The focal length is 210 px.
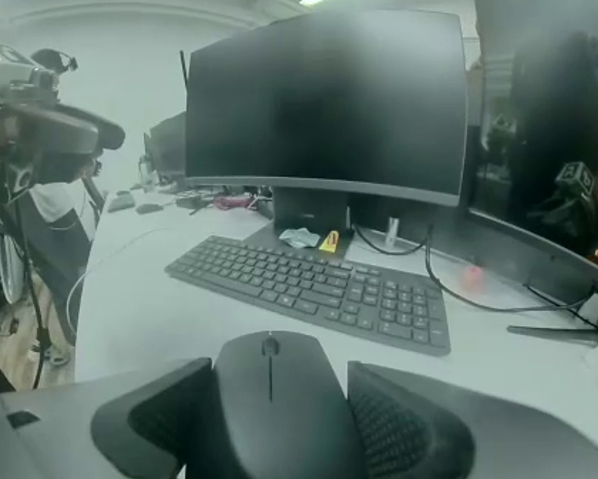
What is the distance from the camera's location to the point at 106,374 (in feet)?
0.476

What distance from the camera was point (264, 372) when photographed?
0.306 ft

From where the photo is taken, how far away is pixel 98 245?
442mm

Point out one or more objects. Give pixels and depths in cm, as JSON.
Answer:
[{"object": "dark grey computer mouse", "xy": [275, 439], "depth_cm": 6.3}]

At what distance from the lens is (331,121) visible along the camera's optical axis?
333 millimetres

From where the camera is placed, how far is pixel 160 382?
64 millimetres

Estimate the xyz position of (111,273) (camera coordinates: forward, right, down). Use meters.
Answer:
(0.323, -0.359, 0.060)

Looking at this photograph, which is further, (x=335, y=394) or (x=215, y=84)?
(x=215, y=84)

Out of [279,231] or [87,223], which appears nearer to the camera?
[279,231]

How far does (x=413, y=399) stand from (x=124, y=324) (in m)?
0.311

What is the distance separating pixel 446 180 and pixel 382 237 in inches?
8.44

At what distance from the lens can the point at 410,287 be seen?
276 millimetres

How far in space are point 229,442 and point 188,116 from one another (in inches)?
22.33

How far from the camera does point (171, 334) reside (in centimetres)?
21.1

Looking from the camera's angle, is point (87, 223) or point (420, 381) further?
point (87, 223)

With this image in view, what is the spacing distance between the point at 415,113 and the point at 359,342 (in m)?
0.330

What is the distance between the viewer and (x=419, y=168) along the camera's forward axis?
0.303 m

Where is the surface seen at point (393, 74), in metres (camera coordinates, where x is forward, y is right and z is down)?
(0.283, 0.151, -0.256)
